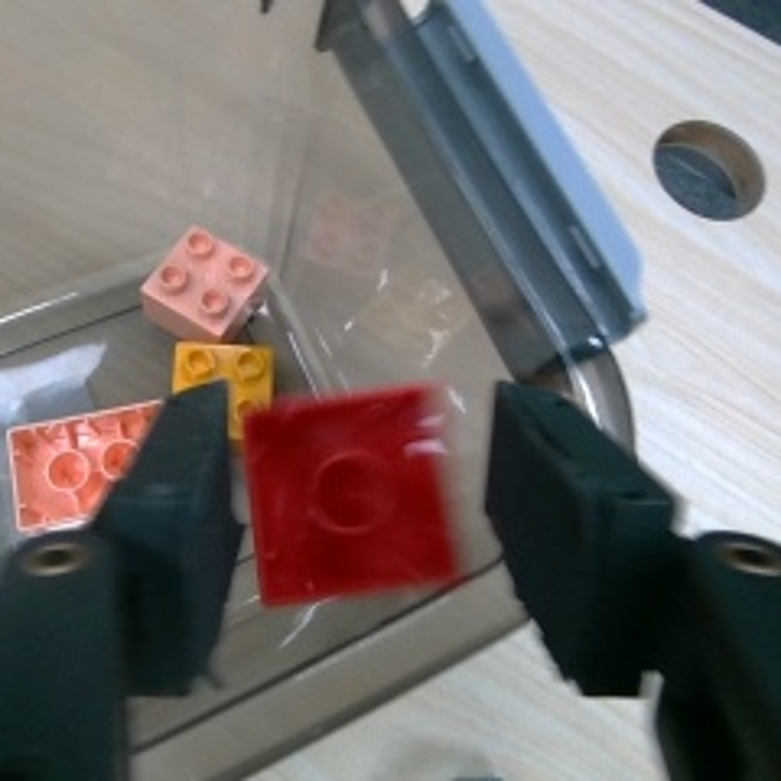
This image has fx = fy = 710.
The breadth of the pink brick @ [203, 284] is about 0.034m.
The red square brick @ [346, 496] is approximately 0.026m in width.
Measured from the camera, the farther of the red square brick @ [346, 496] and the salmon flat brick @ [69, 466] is the salmon flat brick.
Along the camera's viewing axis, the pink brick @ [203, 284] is 0.238m out.
